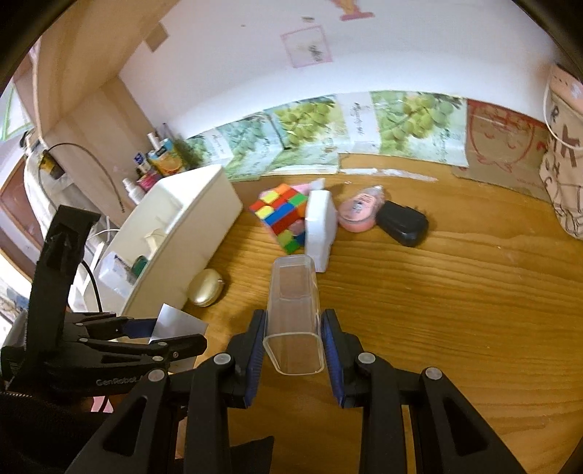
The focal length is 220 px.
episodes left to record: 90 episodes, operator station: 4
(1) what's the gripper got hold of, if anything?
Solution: It looks to be holding a greyish, boxy object between its fingertips.
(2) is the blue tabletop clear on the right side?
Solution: Mostly clear, but it's brown wood, not blue
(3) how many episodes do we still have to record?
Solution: 90 episodes
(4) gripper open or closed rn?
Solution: It's partly open, with a gap between the fingers.
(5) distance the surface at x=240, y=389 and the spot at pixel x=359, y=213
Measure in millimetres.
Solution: 231 millimeters
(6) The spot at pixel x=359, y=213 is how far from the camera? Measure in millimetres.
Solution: 254 millimeters
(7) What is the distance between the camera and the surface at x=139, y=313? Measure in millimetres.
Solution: 223 millimeters
